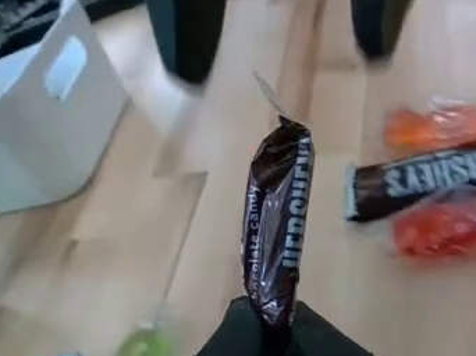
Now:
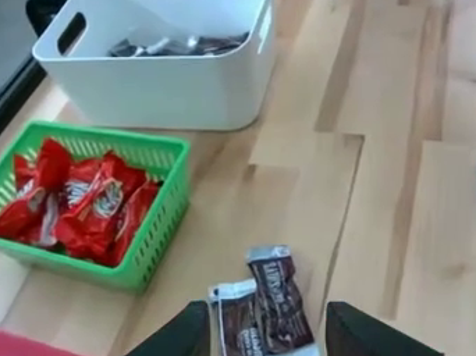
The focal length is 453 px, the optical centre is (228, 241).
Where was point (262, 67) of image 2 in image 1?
[83, 116]
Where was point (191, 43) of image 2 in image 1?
hidden
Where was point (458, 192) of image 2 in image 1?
[319, 226]
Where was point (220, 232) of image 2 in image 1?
[17, 342]
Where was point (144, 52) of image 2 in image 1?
out of view
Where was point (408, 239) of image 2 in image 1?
hidden
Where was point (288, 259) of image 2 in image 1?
out of view
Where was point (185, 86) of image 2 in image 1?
out of view
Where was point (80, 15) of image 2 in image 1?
out of view
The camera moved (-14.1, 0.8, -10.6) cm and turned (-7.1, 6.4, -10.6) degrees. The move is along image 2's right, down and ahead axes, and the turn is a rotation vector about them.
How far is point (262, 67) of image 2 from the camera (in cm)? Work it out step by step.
In image 1: (83, 116)
Lens distortion: small
Corrected for the turn = (83, 116) rotated by (7.1, -6.4, 10.6) degrees = (50, 14)
Parallax in x = 50 - 262 = -212 px
Pixels from centre = 50 - 228 = -178 px
Depth = (focal length × move right - pixels from centre × move ahead) / parallax = (453 × (-14.1) - (-178) × (-10.6)) / (-212) = (-6387.3 - 1886.8) / (-212) = -8274.1 / (-212) = 39.0 cm
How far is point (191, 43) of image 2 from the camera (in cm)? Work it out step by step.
In image 1: hidden, so can't triangulate
Estimated depth ≈ 45.9 cm
